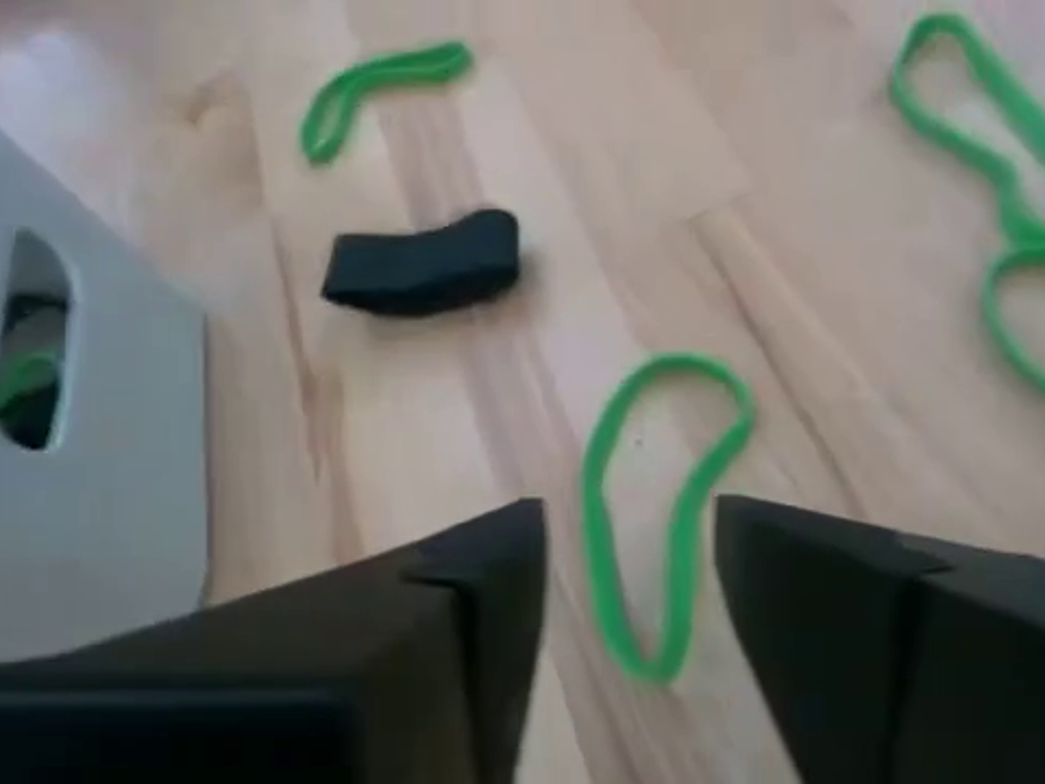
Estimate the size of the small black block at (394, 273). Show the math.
Physical size ≈ 5.5 cm
Opposite edges: (323, 286), (516, 251)
Apparent size = √((516 − 323)² + (286 − 251)²) = 196 px
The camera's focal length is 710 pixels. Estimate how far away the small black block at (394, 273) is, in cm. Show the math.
Depth = focal length × physical size ÷ apparent size = 710 × 5.5 ÷ 196 = 19.9 cm
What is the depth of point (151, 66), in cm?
30.5
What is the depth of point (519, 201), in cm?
20.7
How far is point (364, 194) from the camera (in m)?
0.229
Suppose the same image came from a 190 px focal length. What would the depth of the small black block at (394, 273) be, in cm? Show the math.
Depth = focal length × physical size ÷ apparent size = 190 × 5.5 ÷ 196 = 5.3 cm
